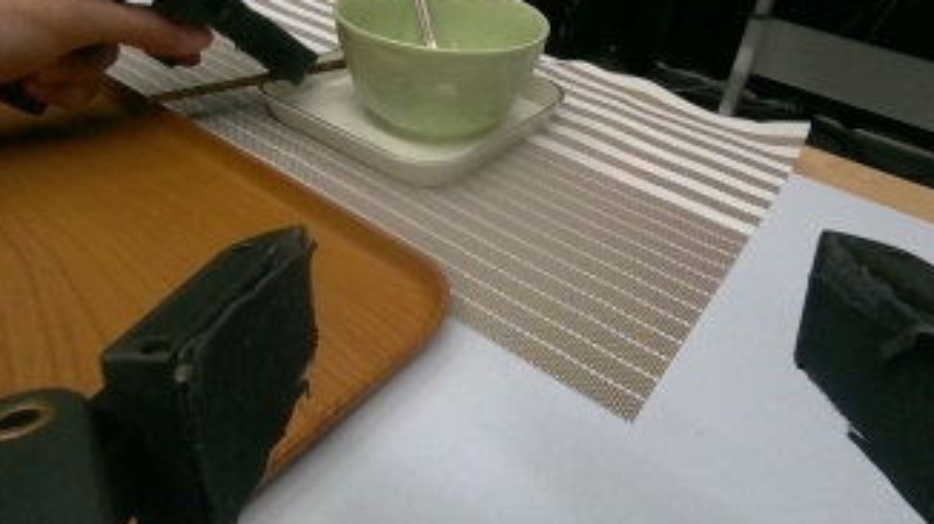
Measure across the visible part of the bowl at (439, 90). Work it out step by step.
Real span ~ 10.3 cm
Opposite edges: (345, 60), (537, 60)
Span in the image = 537 - 345 = 192 px
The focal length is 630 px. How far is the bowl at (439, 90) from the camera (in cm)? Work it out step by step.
Depth = focal length * real span / span in the image = 630 * 10.3 / 192 = 33.8 cm
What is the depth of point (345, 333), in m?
0.237
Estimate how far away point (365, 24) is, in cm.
36.7
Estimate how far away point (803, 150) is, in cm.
42.0
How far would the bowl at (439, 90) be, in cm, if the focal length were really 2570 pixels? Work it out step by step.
Depth = focal length * real span / span in the image = 2570 * 10.3 / 192 = 137.9 cm
